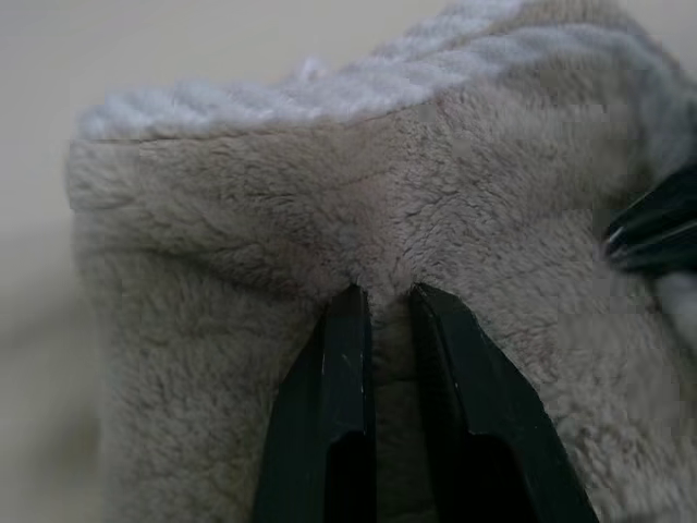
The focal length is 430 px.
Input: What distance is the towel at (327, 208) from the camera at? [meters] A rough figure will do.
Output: about 0.09 m
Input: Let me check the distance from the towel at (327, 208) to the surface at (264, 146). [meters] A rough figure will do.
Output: about 0.02 m
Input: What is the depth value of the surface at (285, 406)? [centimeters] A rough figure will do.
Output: about 7 cm
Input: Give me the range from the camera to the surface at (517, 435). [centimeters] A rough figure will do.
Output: about 6 cm
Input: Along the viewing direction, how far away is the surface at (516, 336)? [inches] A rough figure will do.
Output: about 4 in
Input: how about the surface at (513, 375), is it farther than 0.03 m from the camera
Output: yep
